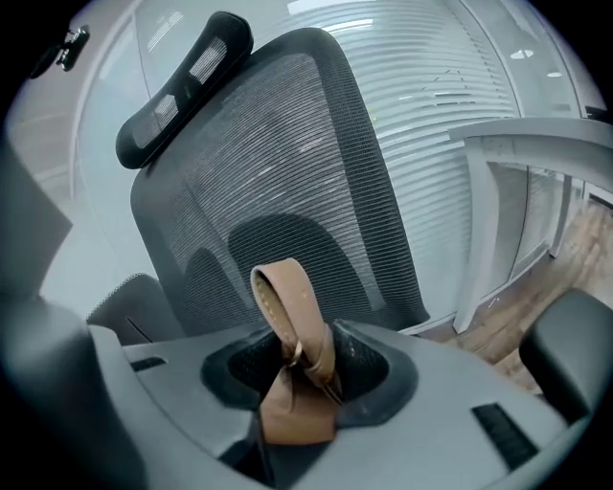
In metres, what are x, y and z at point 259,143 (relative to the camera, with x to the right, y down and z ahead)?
(-0.061, -0.128, 0.154)

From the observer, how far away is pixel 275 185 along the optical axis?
160 mm

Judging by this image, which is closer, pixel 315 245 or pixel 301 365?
pixel 301 365

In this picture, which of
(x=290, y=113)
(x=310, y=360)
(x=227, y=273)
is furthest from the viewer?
(x=227, y=273)

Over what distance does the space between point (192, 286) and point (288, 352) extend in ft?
0.762

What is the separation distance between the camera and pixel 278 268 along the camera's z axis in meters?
0.088

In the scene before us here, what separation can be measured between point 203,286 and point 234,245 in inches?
4.06

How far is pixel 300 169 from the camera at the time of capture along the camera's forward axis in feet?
0.504

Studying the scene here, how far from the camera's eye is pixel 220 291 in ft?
0.651

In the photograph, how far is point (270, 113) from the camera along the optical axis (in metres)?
0.146

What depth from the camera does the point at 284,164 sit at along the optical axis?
0.508 feet

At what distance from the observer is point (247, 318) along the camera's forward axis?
0.645ft

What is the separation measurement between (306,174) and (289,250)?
89 mm

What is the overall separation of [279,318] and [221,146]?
22.7cm

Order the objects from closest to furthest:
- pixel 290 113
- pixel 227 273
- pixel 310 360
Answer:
1. pixel 310 360
2. pixel 290 113
3. pixel 227 273

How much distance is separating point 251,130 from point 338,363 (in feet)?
0.859

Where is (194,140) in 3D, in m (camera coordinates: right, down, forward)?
(-0.186, -0.173, 0.170)

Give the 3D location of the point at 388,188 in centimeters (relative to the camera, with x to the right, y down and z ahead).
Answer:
(8.2, -5.8, 13.1)

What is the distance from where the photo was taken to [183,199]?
19.1 cm

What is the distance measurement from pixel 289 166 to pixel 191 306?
29.7 cm

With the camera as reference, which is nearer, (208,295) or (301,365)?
(301,365)

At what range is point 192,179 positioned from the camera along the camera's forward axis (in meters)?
0.182
